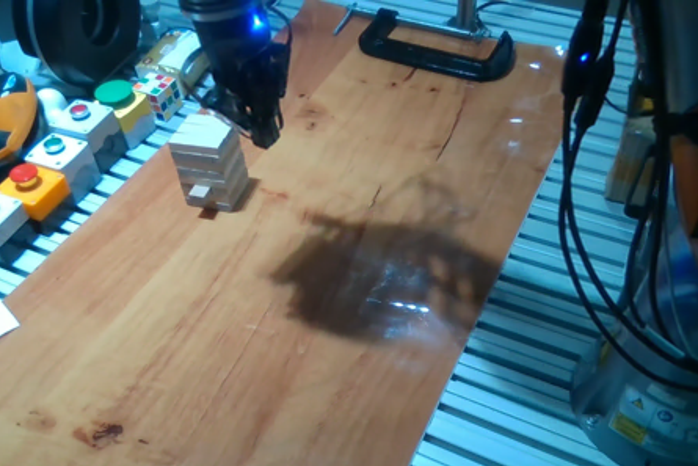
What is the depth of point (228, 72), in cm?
75.4
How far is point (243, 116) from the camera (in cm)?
79.4
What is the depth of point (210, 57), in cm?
74.6
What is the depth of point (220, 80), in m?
0.763
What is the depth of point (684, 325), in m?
0.666
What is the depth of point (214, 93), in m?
0.764
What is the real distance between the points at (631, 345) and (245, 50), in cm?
48.6
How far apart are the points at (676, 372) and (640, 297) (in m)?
0.078
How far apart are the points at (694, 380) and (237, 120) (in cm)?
53.1
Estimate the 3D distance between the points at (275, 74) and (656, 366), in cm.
51.3
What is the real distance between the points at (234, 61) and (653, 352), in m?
0.504
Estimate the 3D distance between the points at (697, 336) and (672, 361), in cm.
3.3
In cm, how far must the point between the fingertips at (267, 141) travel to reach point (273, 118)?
3.3
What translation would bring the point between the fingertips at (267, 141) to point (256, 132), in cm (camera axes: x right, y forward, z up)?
-0.9, -3.2, 0.5
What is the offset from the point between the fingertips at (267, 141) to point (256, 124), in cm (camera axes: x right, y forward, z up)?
-0.8, -3.7, 1.3
